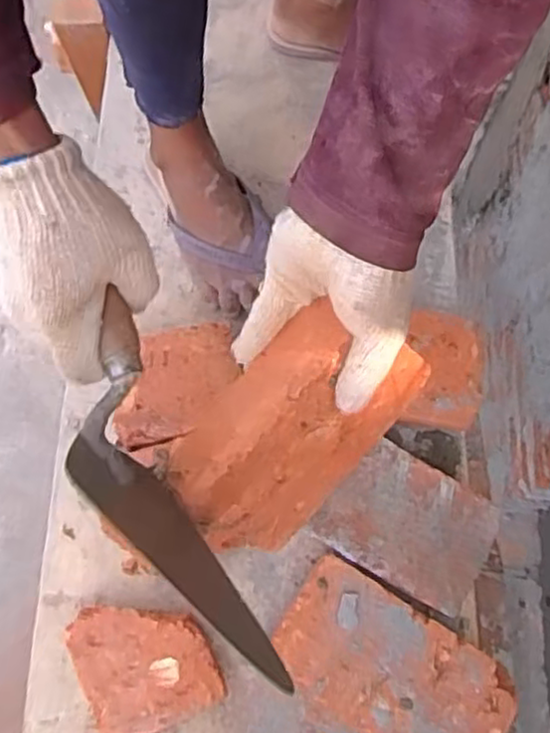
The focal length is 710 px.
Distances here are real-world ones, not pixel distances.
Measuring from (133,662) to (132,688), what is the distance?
0.062 ft

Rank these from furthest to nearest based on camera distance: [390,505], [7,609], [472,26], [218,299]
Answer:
1. [7,609]
2. [218,299]
3. [390,505]
4. [472,26]

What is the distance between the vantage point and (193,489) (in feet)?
1.443

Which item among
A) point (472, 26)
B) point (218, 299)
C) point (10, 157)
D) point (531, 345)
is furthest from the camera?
point (531, 345)

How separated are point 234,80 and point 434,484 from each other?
1.715 ft

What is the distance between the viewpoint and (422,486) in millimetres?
648

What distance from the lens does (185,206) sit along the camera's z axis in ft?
2.341

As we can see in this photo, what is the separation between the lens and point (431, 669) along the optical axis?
60.6cm

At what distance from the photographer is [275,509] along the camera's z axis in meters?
0.476

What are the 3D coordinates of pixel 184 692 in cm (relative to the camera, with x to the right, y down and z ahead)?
(-7.3, 26.4, 59.8)

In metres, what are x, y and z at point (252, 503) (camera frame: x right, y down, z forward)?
(-0.014, 0.087, 0.460)

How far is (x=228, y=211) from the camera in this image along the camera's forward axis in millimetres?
702

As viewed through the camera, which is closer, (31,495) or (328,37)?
(328,37)

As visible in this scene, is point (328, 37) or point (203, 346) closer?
point (203, 346)

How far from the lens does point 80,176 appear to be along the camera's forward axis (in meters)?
0.375

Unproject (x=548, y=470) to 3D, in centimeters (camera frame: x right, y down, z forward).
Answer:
(48.7, 18.5, 125.9)

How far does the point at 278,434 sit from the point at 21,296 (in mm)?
166

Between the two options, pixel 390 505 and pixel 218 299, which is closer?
pixel 390 505

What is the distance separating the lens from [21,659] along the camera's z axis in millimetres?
1808

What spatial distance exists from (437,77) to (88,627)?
0.511 meters

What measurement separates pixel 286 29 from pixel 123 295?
1.756 ft

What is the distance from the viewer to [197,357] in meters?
0.677

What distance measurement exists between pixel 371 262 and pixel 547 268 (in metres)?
1.037
